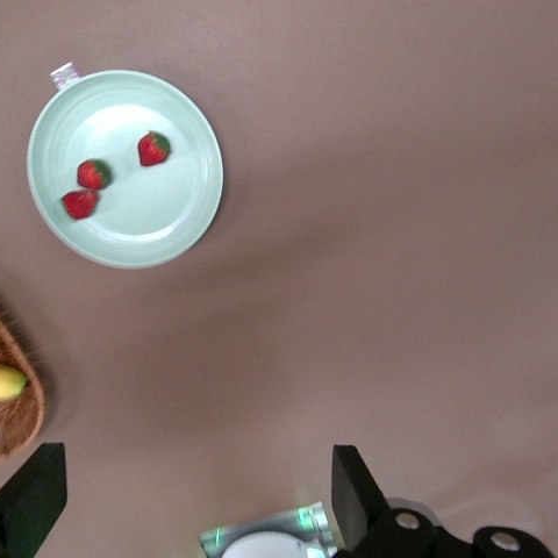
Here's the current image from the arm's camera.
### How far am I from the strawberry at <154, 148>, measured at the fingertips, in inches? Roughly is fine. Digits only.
14

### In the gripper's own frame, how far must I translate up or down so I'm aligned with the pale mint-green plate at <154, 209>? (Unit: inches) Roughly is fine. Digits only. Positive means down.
-4

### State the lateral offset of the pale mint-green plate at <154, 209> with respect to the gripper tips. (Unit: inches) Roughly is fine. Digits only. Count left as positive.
3

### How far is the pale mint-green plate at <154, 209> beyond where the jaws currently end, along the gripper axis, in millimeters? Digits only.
338

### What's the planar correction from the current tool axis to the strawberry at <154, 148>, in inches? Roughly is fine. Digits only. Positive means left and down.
[3, -7]

